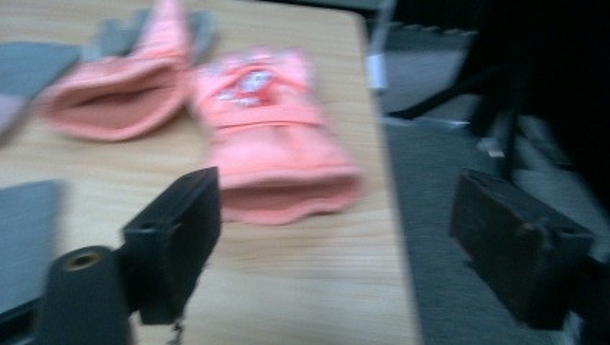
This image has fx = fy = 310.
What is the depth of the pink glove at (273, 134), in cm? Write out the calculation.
Physical size ≈ 7.4 cm
Endpoints: (212, 149), (326, 122)
Apparent size = sqrt((326 - 212)^2 + (149 - 122)^2) = 117 px
Depth = focal length * physical size / apparent size = 310 * 7.4 / 117 = 19.6 cm
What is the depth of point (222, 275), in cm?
17.4
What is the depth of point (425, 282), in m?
0.843
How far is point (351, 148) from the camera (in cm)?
26.1
